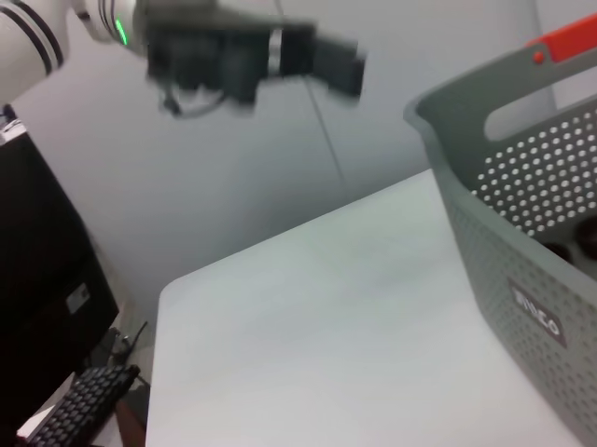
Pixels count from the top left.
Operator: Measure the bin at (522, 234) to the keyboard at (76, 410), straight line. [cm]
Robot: 80.6 centimeters
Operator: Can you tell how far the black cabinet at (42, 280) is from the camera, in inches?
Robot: 32.3 inches
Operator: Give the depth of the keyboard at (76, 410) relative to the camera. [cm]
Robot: 88.4 centimeters
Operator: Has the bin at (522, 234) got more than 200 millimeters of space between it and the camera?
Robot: Yes
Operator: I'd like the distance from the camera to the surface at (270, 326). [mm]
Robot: 574 millimeters
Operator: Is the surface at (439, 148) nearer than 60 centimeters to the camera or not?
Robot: Yes
